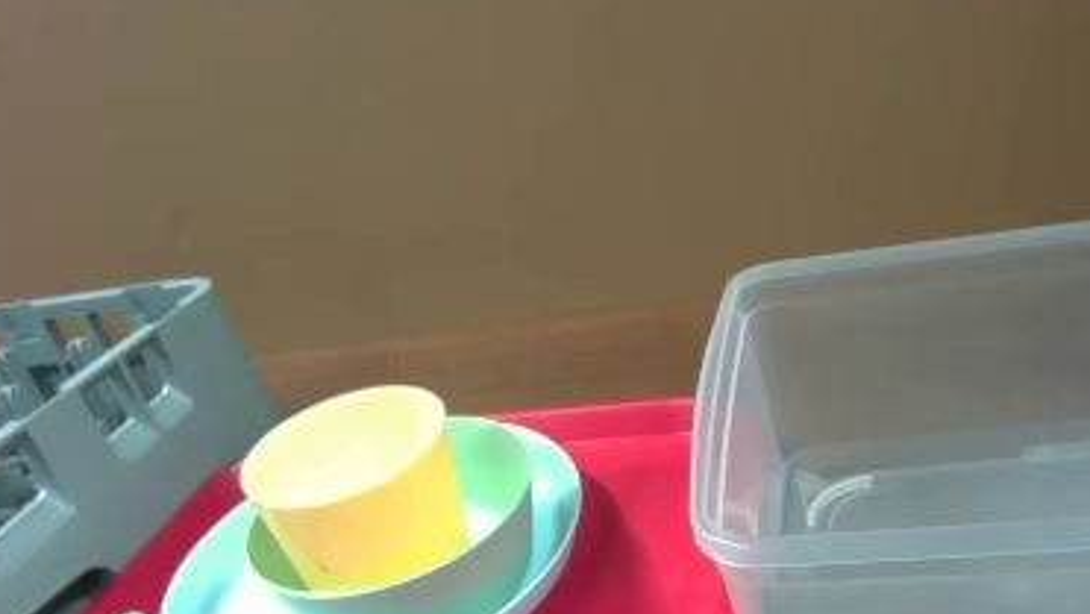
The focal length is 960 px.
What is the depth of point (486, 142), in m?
0.610
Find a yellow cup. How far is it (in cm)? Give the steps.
Location: (351, 471)
Edges: (258, 509), (455, 472)
Span in the image = √((455 - 258)² + (509 - 472)²) = 200 px
Actual span ≈ 6.7 cm
Depth = focal length · actual span / span in the image = 960 · 6.7 / 200 = 32.2 cm
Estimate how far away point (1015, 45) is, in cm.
54.4
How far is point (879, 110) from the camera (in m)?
0.570
